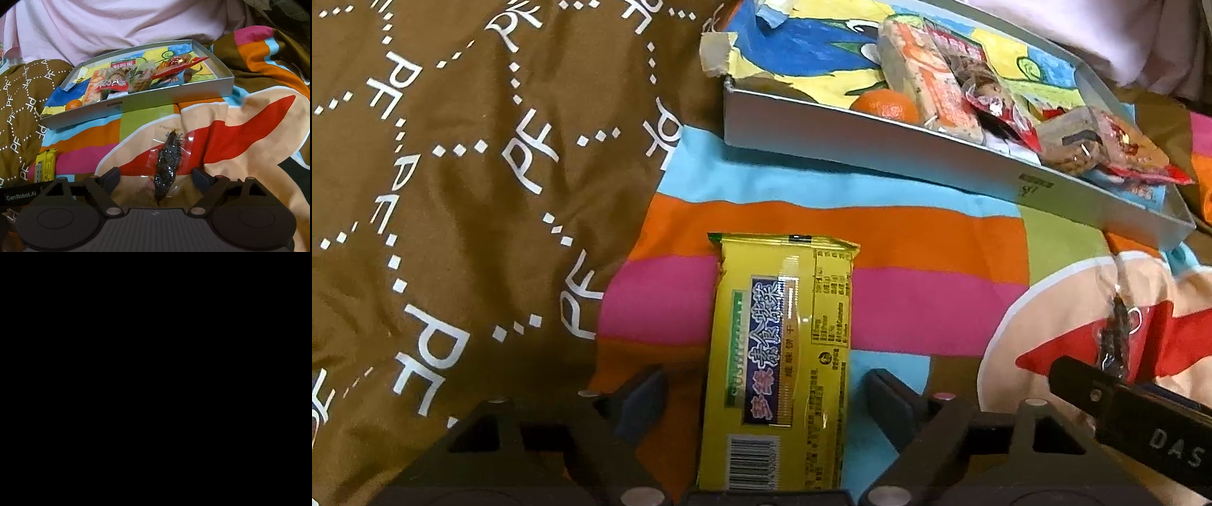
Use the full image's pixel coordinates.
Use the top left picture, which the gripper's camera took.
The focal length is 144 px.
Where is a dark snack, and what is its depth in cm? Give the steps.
Position in the image: (168, 161)
Opposite edges: (155, 164), (177, 170)
Size in the image = sqrt((177 - 155)^2 + (170 - 164)^2) = 23 px
True size: about 2.5 cm
Distance from the camera = focal length * true size / size in the image = 144 * 2.5 / 23 = 15.7 cm
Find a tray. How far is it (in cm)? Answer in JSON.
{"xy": [174, 99], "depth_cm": 20.0}
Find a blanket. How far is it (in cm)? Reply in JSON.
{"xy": [251, 135], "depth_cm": 15.7}
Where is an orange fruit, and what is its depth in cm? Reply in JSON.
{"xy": [73, 104], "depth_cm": 21.1}
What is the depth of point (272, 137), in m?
0.128
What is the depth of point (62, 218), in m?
0.043
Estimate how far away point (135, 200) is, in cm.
15.1
